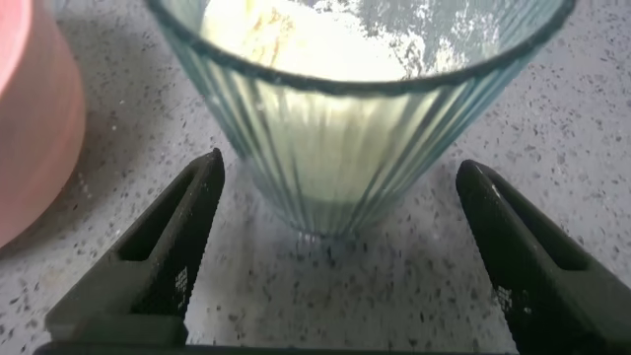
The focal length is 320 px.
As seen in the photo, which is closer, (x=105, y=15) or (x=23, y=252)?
(x=23, y=252)

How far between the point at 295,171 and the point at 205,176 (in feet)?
0.14

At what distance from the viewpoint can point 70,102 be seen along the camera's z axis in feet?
0.39

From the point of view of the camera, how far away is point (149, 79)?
0.583 ft

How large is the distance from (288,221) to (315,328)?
0.04m

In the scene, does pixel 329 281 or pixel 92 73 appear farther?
pixel 92 73

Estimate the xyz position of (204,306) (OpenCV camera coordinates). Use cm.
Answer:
(-4.4, 5.1, 12.9)

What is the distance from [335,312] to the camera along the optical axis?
0.13 metres

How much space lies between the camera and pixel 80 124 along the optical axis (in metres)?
0.13

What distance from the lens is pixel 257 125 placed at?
6.1cm

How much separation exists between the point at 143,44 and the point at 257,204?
125 millimetres

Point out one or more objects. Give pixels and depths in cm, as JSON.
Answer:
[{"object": "cup", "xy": [344, 128], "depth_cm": 5.5}]

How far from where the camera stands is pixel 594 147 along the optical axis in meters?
0.16

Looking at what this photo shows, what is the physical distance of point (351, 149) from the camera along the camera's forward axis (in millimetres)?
62

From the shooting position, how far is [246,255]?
0.451ft

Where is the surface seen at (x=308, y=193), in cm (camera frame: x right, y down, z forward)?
(-0.1, 0.4, 9.0)

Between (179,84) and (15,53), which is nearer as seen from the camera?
(15,53)

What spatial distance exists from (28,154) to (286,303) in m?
0.10
